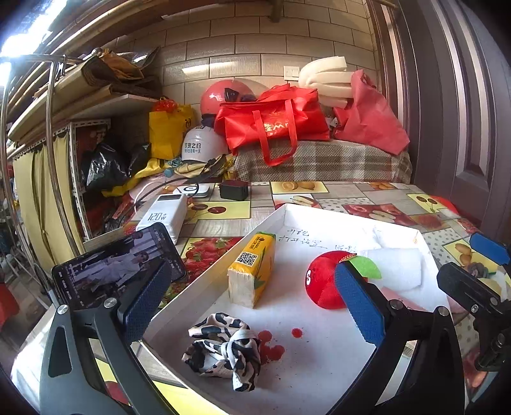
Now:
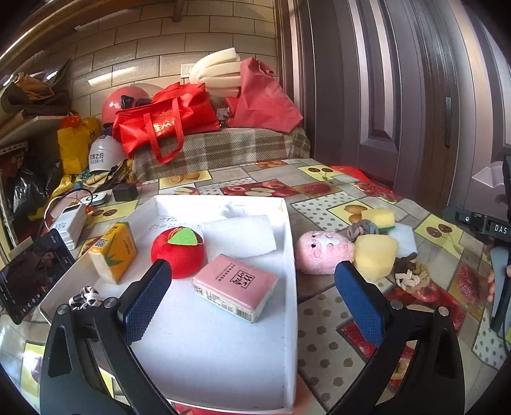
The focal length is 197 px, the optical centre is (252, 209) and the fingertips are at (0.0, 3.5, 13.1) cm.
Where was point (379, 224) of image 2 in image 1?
[489, 269]
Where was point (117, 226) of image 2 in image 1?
[262, 238]
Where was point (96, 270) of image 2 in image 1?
[230, 289]
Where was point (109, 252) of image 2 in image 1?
[258, 273]
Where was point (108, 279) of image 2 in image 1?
[243, 301]
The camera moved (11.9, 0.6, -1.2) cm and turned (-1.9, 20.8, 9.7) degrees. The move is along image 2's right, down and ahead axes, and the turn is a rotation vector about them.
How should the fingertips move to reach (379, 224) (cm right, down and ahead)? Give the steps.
Match in image 1: (489, 269)
Lens distortion: too large to triangulate
Depth ~ 25.7 cm
Right of the camera ~ 19.4 cm
Down from the camera ~ 2.4 cm
From the fingertips = (right, down, depth) - fingertips = (19.4, 2.4, 25.7) - (0.0, 3.5, 13.1) = (19.4, -1.1, 12.6) cm
If I closed now, would that point be between the fingertips? no
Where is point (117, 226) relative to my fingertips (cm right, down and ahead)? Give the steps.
Match in image 1: (262, 238)
Lens distortion: too large to triangulate
Depth ~ 21.5 cm
Right of the camera ~ -18.0 cm
Down from the camera ~ 2.3 cm
From the fingertips = (right, down, depth) - fingertips = (-18.0, 2.3, 21.5) - (0.0, 3.5, 13.1) = (-18.0, -1.2, 8.4) cm
If I closed now, would that point be between the fingertips? no
